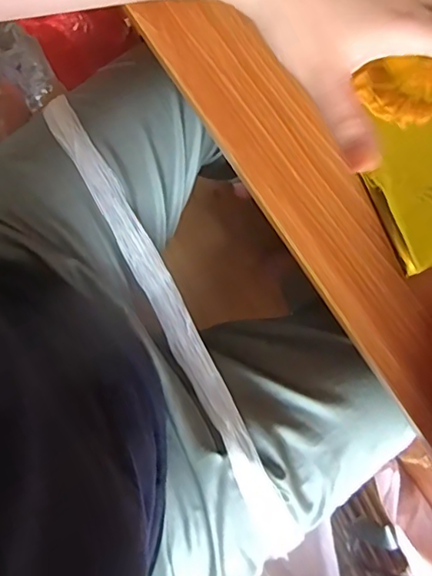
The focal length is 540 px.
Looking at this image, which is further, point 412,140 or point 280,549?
point 280,549

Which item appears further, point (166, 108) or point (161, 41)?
point (166, 108)

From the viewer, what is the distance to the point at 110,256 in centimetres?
55.0

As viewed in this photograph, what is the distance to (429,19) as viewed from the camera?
0.788 ft

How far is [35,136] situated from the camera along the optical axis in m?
0.522

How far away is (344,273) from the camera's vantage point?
32.4 cm

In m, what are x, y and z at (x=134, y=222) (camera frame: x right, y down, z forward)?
(-0.083, -0.070, 0.548)

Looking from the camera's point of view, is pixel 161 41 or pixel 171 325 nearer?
pixel 161 41

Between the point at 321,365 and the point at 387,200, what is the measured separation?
266mm

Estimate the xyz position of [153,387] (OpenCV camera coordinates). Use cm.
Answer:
(-5.5, 8.1, 52.3)

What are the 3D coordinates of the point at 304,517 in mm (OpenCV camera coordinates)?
(80, 194, 552)

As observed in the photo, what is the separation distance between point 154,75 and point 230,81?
0.784 ft

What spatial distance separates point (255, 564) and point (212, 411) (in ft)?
0.472

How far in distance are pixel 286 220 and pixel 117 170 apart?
0.266 metres

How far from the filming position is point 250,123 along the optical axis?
12.49 inches

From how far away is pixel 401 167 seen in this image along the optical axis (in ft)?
1.029

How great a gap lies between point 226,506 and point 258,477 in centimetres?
3.6

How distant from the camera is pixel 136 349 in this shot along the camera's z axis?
525 mm

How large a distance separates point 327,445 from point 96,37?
1.605ft

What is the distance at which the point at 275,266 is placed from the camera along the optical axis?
0.979 m

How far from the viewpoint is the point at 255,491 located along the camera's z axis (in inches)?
21.03
